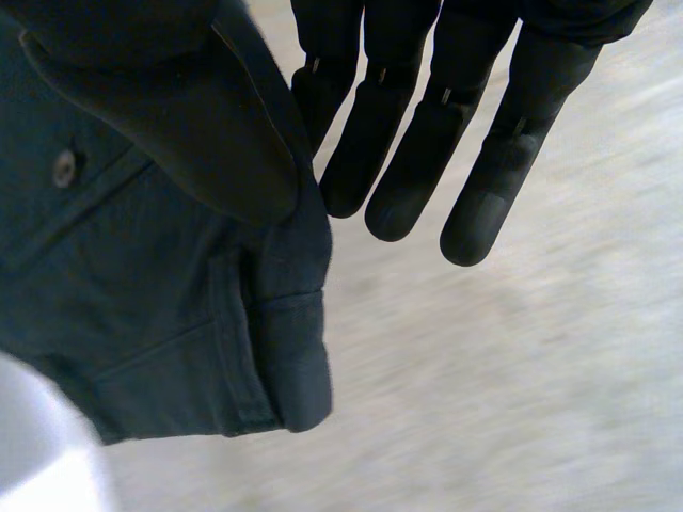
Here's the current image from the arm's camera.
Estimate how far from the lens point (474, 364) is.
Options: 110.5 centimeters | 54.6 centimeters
54.6 centimeters
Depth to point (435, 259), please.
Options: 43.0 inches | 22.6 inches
22.6 inches
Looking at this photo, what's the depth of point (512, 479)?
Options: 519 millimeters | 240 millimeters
519 millimeters
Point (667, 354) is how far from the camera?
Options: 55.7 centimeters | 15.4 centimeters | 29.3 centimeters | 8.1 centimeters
55.7 centimeters
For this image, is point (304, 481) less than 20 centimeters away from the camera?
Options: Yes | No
No
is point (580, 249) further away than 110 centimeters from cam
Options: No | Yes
No
